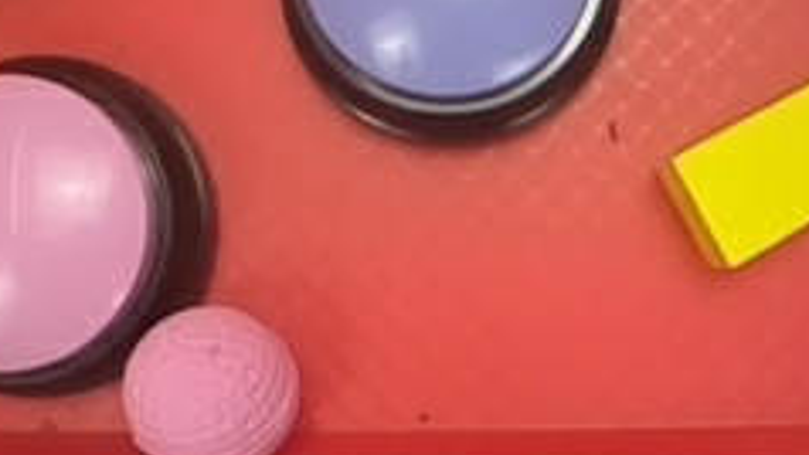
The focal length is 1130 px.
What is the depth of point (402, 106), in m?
0.266
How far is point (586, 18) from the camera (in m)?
0.266
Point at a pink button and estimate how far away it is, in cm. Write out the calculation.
Location: (18, 225)
Opposite edges: (18, 73), (18, 388)
Size in pixels = 388 - 73 = 315 px
Actual size ≈ 7.3 cm
Depth = focal length * actual size / size in pixels = 1130 * 7.3 / 315 = 26.2 cm
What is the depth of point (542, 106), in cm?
27.9
